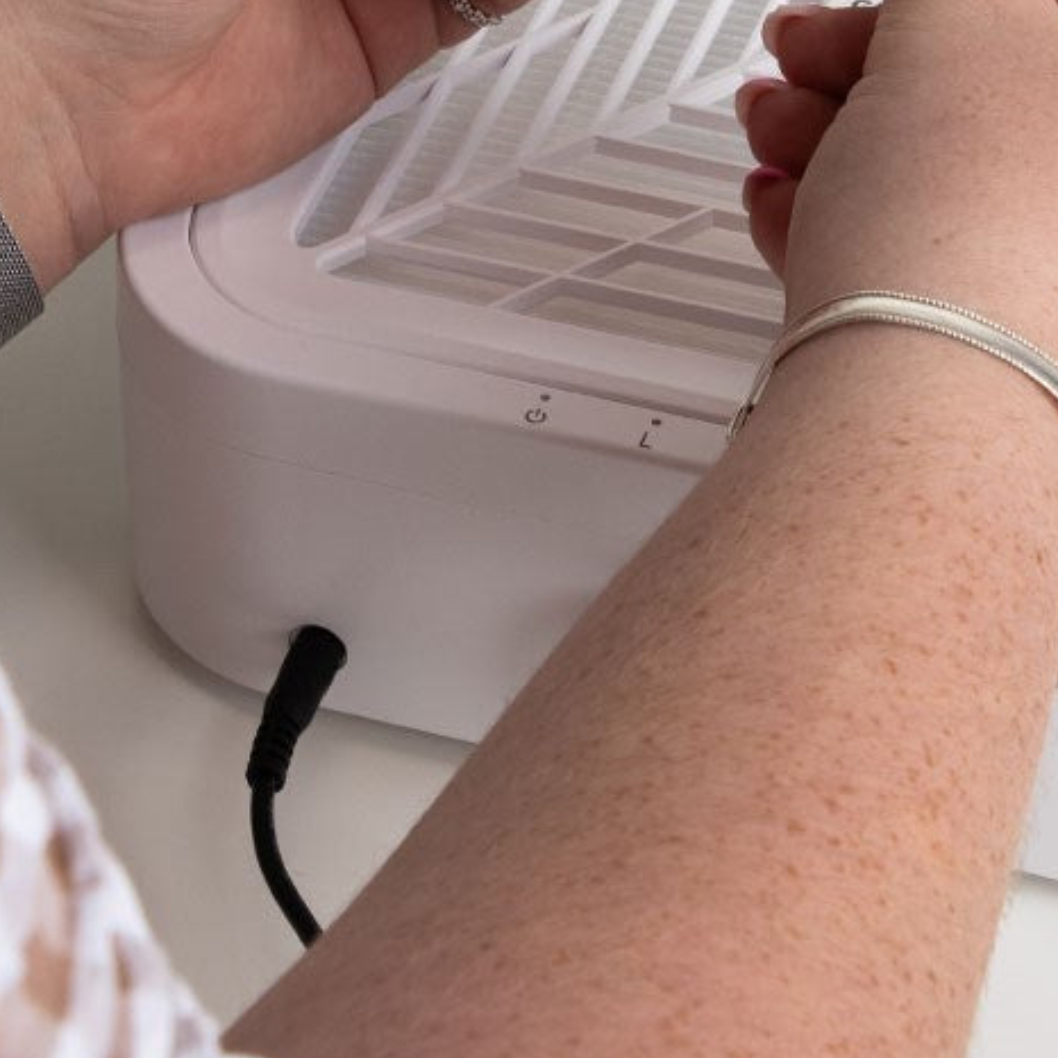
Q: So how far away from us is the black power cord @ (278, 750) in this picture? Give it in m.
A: 0.721m.
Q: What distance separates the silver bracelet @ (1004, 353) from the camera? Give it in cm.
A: 63.5cm.
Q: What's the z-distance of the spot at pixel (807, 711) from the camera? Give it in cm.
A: 58.6cm.
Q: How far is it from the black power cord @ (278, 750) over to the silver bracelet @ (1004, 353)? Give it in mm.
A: 166mm.
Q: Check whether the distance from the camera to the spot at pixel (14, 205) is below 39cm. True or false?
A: False.
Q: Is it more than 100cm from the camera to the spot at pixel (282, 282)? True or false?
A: False.
